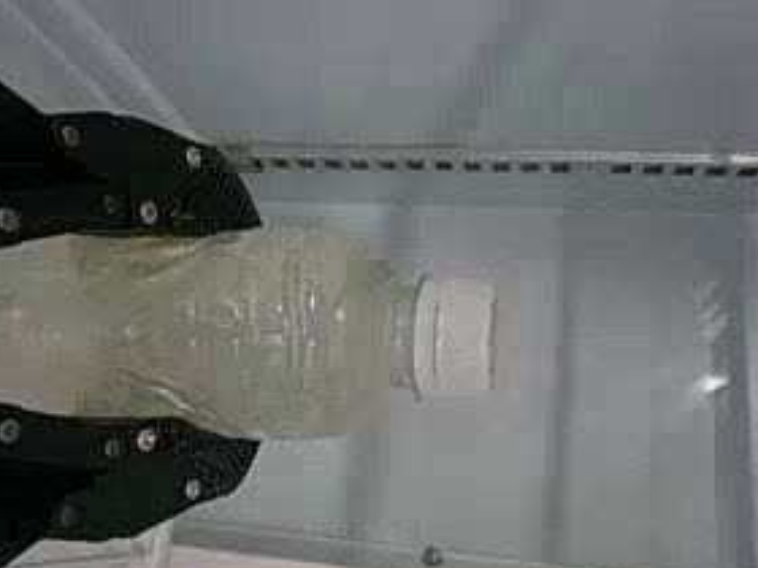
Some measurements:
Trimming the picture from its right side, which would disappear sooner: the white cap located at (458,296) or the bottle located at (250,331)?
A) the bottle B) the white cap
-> B
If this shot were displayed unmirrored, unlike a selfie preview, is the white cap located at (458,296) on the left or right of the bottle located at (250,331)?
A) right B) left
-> A
